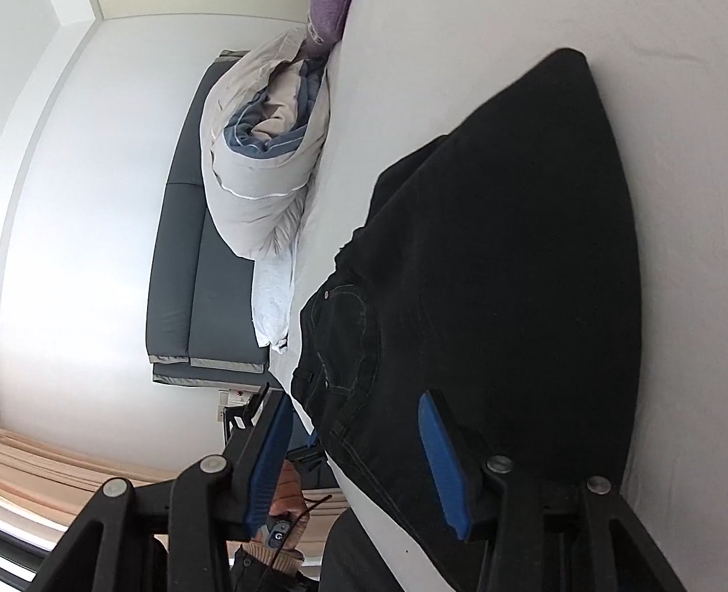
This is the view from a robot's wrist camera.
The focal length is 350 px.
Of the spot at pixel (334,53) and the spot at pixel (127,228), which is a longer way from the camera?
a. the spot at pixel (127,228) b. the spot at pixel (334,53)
a.
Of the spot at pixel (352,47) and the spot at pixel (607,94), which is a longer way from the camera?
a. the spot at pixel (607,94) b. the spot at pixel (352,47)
b.
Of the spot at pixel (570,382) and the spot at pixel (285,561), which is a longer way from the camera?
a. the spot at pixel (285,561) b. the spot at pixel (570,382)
a.
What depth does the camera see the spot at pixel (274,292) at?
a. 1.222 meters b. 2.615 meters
a.
